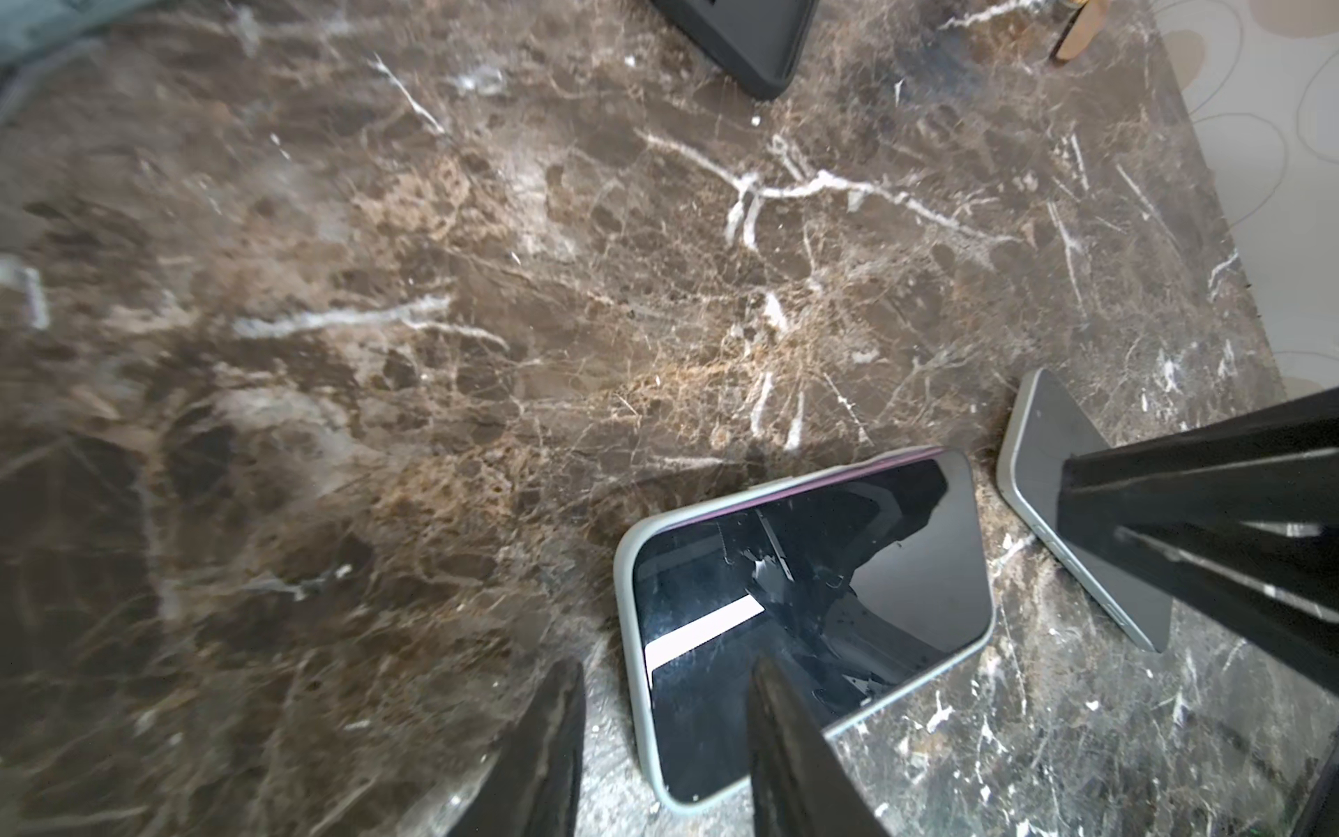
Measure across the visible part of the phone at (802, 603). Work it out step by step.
True size ≈ 7.6 cm
Edges: (767, 483), (839, 731)
Size in pixels = sqrt((839 - 767)^2 + (731 - 483)^2) = 258 px
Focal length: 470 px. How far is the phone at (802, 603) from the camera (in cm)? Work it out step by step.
Depth = focal length * true size / size in pixels = 470 * 7.6 / 258 = 13.8 cm
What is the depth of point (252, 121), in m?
0.12
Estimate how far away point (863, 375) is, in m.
0.19
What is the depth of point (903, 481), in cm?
17.2
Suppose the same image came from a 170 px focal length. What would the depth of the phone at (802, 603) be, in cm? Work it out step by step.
Depth = focal length * true size / size in pixels = 170 * 7.6 / 258 = 5.0 cm
